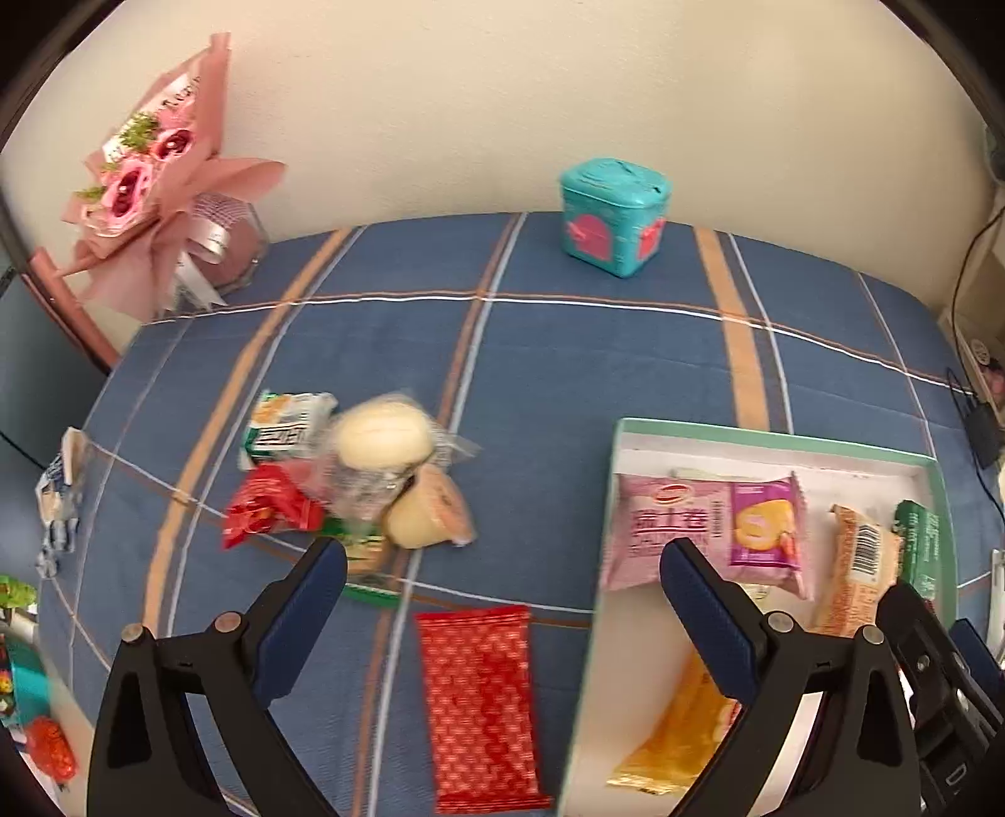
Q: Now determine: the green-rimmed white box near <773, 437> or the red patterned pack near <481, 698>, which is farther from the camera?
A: The green-rimmed white box.
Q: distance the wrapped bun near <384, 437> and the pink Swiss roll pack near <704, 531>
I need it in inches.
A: That's roughly 6.4 in.
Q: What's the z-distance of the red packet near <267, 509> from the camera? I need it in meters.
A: The camera is 0.199 m from the red packet near <267, 509>.
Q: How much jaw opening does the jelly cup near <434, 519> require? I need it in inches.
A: Best guess: 1.7 in.
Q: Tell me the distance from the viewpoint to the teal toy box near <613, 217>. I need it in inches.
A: The depth is 10.2 in.
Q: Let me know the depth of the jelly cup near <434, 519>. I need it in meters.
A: 0.183 m, roughly.
